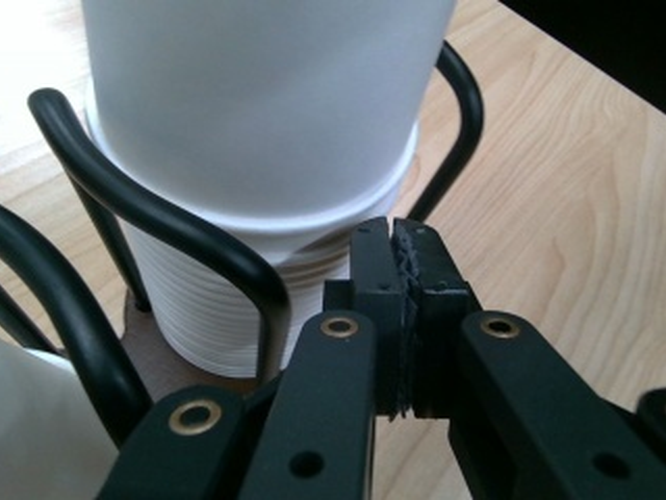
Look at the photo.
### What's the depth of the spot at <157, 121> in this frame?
71 mm

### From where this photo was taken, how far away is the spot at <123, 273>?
158 mm

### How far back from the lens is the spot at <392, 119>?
81 mm

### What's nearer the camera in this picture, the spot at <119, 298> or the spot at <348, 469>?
The spot at <348, 469>

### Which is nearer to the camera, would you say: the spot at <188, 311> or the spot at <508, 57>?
The spot at <188, 311>

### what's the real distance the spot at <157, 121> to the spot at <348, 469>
57 mm

